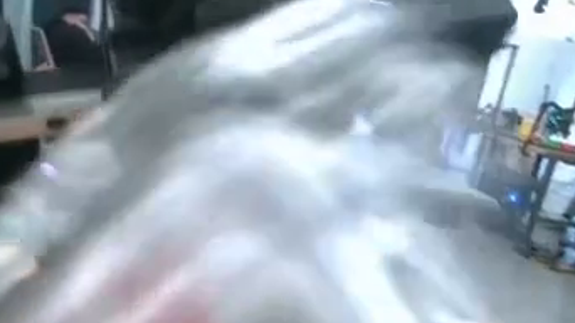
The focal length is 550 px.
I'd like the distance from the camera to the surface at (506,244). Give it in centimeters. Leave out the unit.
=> 459.6
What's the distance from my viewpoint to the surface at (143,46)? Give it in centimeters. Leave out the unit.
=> 15.0
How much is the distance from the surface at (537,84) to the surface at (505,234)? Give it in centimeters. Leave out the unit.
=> 120.0
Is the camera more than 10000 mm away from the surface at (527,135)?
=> no
